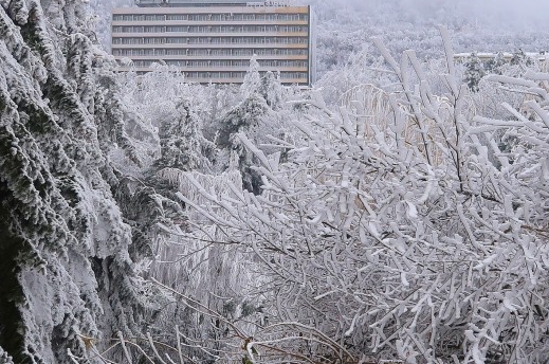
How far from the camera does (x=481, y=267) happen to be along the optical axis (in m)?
3.30

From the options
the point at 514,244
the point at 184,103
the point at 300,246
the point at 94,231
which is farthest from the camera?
the point at 184,103

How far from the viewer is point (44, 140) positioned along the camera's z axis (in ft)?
15.5

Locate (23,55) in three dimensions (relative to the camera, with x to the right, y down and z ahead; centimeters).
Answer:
(-136, -69, 481)

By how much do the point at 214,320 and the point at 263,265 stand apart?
752 millimetres

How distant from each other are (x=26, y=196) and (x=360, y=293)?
1702 millimetres

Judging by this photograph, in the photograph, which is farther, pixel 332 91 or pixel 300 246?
pixel 332 91

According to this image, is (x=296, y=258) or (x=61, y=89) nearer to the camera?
(x=296, y=258)

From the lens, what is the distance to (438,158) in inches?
245

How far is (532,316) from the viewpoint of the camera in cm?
351

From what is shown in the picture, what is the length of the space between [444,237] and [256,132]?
21727mm

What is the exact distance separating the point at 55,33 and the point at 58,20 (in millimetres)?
595

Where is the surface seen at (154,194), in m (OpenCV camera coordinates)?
(-1.54, 0.16, 11.44)

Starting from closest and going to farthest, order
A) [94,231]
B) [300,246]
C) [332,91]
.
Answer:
[300,246]
[94,231]
[332,91]

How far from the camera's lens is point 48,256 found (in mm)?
4679

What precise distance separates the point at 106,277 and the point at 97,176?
9.06ft

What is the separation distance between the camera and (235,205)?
4.74 meters

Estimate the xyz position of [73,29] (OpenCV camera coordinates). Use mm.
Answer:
(-2202, -1674, 9713)

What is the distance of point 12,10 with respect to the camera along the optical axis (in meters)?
5.03

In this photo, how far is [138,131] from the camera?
51.3ft

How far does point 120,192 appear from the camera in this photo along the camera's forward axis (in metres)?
11.6

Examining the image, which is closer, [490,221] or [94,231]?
[490,221]

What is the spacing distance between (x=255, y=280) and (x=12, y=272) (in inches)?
76.4
